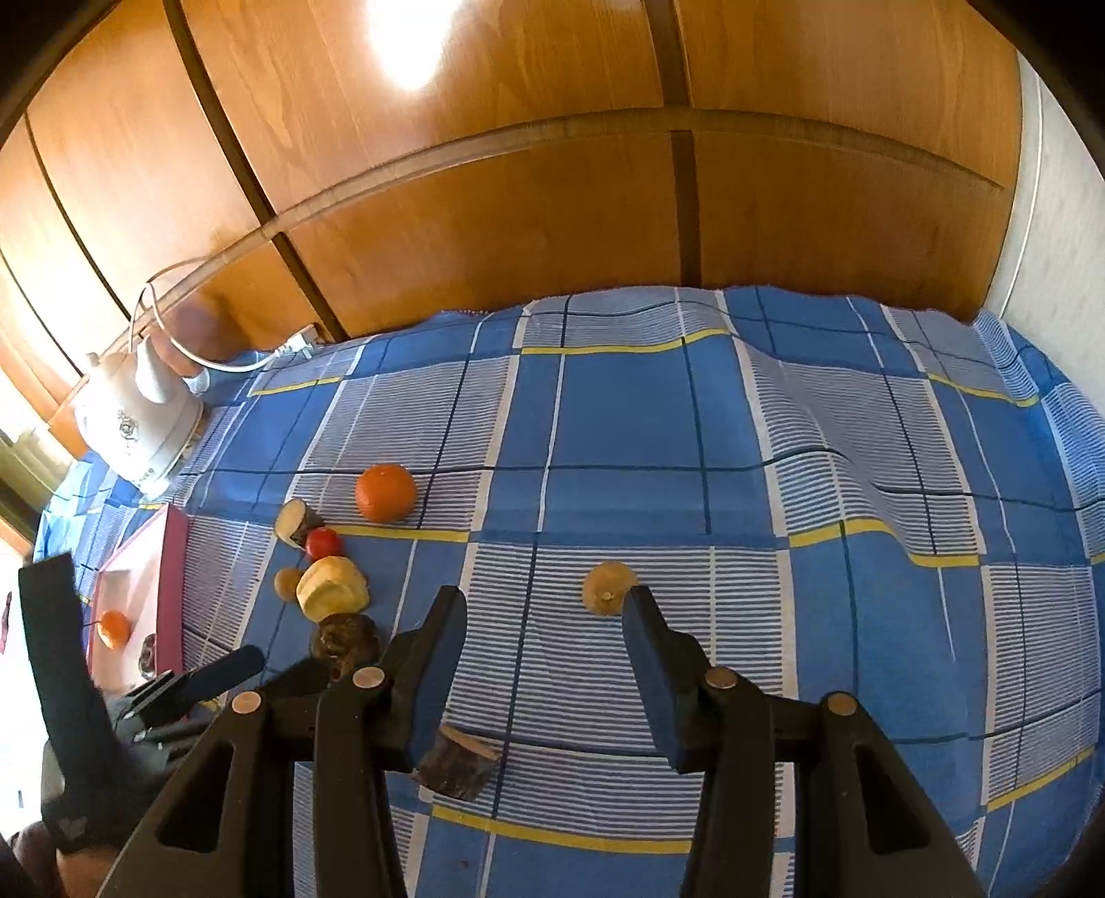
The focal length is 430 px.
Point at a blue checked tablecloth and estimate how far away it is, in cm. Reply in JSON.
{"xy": [691, 427], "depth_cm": 24.9}
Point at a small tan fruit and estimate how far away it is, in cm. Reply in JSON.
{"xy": [608, 588], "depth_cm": 18.8}
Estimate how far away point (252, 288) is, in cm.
36.5
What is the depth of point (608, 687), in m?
0.180
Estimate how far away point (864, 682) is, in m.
0.142
